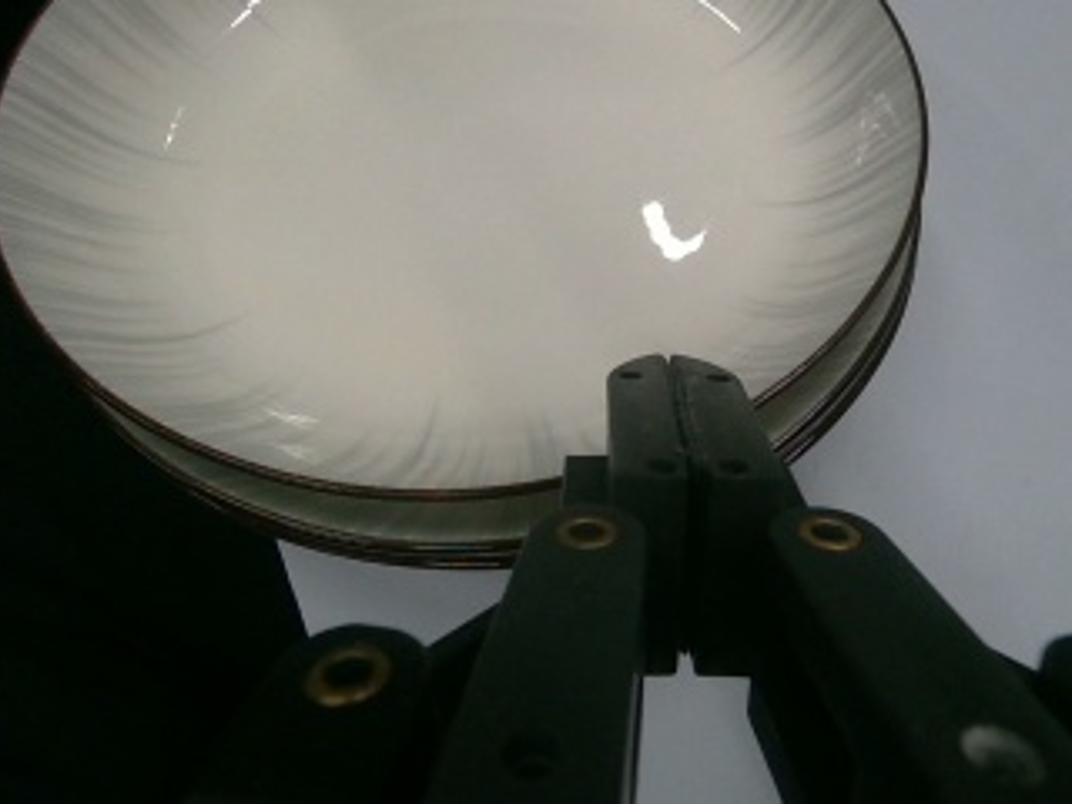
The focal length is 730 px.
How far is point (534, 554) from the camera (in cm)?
6.9
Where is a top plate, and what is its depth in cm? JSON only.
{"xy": [360, 212], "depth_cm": 18.1}
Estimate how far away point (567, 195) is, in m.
0.185
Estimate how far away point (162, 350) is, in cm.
15.4
